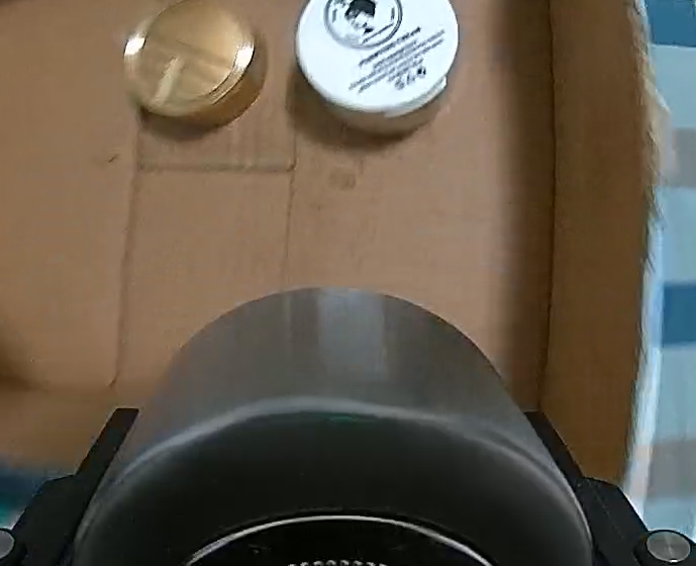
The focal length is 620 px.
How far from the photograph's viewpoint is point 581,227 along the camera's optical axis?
0.742 ft

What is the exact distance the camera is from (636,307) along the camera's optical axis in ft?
0.538

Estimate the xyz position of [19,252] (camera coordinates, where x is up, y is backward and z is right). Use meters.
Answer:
(0.016, -0.307, -0.179)

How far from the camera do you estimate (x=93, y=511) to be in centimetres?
7.0

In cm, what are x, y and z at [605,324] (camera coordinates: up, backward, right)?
(-1.4, -19.1, 8.4)

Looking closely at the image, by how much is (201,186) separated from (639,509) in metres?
0.265

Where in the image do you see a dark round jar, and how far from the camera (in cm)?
(332,543), 6.8 cm

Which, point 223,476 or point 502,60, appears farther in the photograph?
point 502,60

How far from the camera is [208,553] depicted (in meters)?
0.068

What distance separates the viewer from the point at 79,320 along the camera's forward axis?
300 mm

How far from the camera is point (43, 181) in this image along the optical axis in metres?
0.307

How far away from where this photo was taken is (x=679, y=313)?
263 mm

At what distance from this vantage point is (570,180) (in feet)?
0.793

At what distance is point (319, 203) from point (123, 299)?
0.359 feet

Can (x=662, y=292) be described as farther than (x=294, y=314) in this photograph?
Yes

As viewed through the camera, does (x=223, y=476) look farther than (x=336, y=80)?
No

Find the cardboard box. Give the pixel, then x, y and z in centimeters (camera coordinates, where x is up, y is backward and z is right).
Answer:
(585, 138), at (5.4, -22.2, 9.1)

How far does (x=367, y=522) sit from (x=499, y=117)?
240 millimetres
